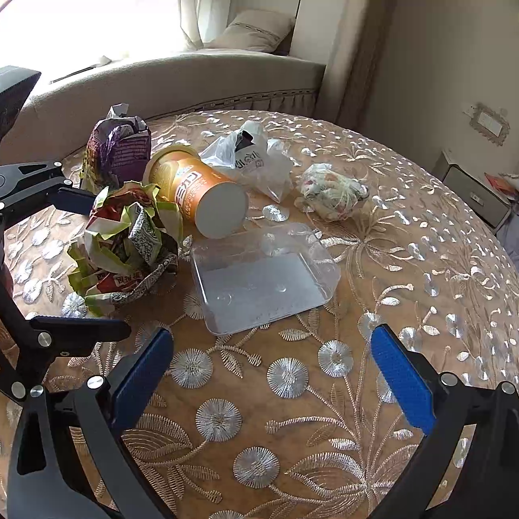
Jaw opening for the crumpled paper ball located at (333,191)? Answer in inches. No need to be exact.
2 inches.
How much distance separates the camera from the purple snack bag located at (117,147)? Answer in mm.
149 millimeters.
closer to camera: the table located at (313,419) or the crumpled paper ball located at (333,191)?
The table.
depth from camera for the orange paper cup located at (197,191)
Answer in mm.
132 millimeters.
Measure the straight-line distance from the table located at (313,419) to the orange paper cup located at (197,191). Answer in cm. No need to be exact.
14 centimeters.
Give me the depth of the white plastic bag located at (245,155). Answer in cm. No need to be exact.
20 centimeters.
